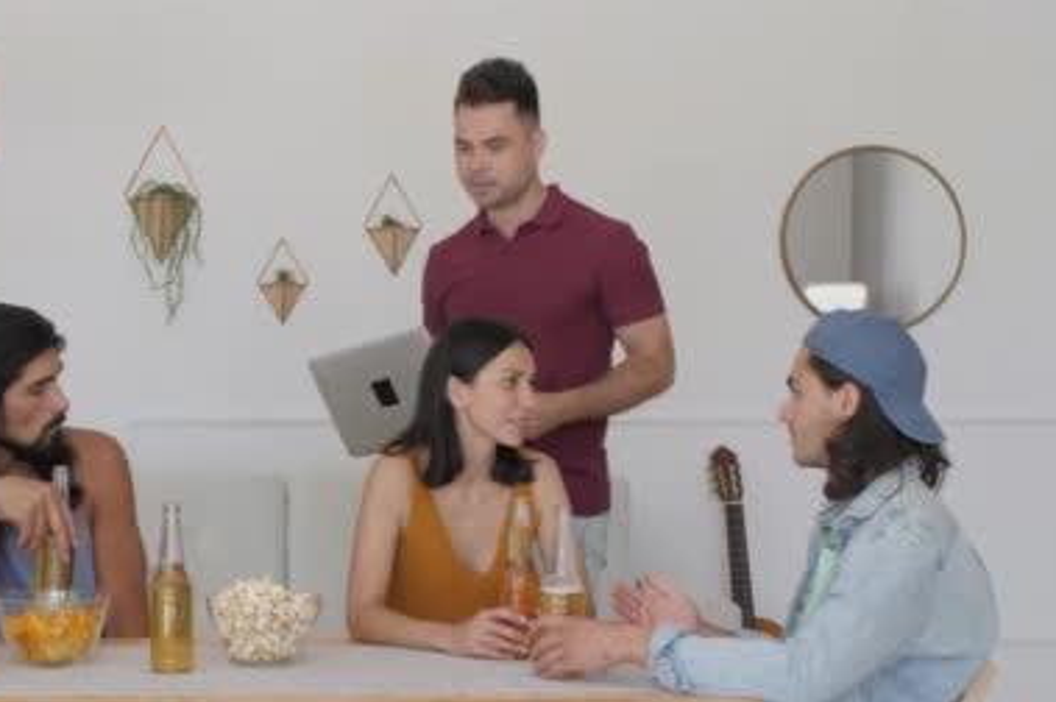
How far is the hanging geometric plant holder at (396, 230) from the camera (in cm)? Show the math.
Edges: (392, 172), (394, 276)
Physical size: about 25.1 cm
Size in the image = sqrt((394 - 392)^2 + (276 - 172)^2) = 104 px
Focal length: about 2360 px
Depth = focal length * physical size / size in the image = 2360 * 25.1 / 104 = 569.6 cm
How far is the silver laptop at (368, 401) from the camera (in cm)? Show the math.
Edges: (312, 378), (429, 340)
Physical size: about 21.9 cm
Size in the image = sqrt((429 - 312)^2 + (378 - 340)^2) = 123 px
Depth = focal length * physical size / size in the image = 2360 * 21.9 / 123 = 420.2 cm
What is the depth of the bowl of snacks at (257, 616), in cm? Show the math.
Edges: (208, 610), (319, 610)
Physical size: about 14.1 cm
Size in the image = 319 - 208 = 111 px
Depth = focal length * physical size / size in the image = 2360 * 14.1 / 111 = 299.8 cm
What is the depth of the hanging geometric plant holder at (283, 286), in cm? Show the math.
Edges: (280, 238), (282, 324)
Physical size: about 21.0 cm
Size in the image = sqrt((282 - 280)^2 + (324 - 238)^2) = 86 px
Depth = focal length * physical size / size in the image = 2360 * 21.0 / 86 = 576.3 cm
